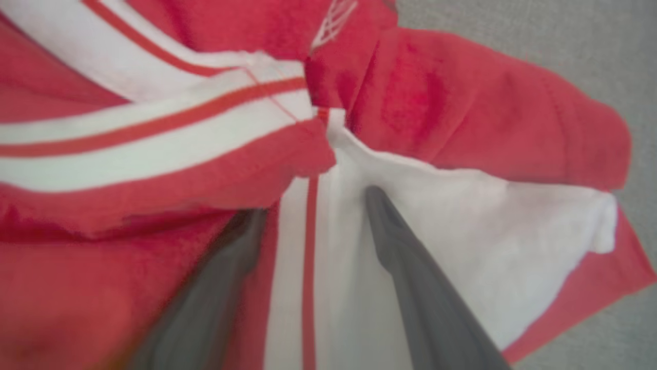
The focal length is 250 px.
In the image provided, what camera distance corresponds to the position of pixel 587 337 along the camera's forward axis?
0.110 meters

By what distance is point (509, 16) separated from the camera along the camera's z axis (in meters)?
0.100

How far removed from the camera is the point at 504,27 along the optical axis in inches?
3.93

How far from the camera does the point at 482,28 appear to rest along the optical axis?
0.325 ft
